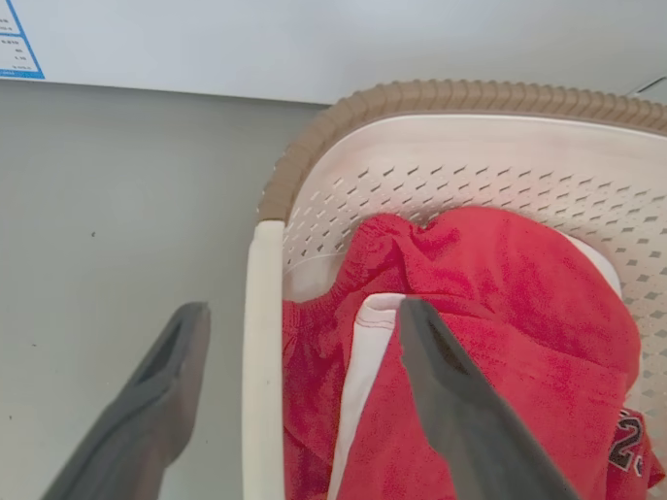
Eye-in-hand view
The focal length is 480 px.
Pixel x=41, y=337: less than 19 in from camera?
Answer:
Yes.
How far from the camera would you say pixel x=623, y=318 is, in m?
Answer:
About 0.275 m.
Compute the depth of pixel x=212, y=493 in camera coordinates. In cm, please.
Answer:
About 26.5 cm.
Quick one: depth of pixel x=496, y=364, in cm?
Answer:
About 23.6 cm.
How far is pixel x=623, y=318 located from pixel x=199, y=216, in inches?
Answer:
About 10.2 in.
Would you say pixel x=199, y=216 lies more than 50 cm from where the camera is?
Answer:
No.
